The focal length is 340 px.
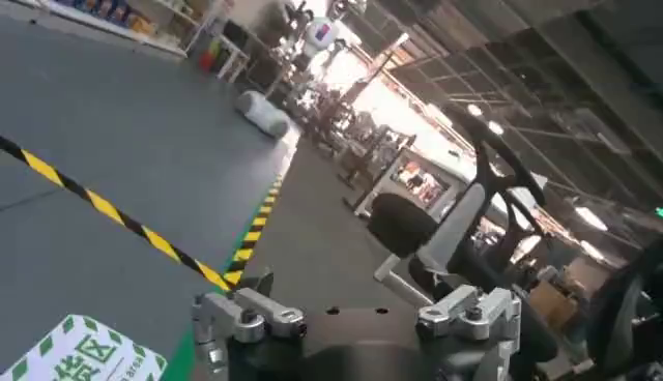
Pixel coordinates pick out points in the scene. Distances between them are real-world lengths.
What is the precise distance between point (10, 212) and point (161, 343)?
41.6cm

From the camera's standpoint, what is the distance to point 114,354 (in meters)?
0.598

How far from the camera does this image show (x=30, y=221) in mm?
708

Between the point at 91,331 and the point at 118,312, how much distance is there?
69 mm

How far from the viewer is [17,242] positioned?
0.649 meters

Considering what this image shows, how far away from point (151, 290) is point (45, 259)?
212 millimetres

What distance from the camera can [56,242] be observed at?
70.8cm

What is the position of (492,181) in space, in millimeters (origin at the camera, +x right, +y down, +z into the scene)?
(297, -26, 629)

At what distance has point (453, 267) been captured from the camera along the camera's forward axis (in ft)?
2.157

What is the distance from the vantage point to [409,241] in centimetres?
73.5

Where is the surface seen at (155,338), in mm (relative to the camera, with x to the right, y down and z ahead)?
(-363, 290, 681)

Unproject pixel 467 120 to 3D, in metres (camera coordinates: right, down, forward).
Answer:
(0.290, -0.162, 0.729)

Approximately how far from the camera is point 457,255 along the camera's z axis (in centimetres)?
63.6

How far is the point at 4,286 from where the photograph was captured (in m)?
0.569

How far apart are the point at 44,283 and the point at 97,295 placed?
0.091 meters

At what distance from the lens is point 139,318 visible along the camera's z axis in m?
0.692

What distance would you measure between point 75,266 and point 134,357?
23.9 centimetres

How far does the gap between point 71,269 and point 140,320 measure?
17.1 cm
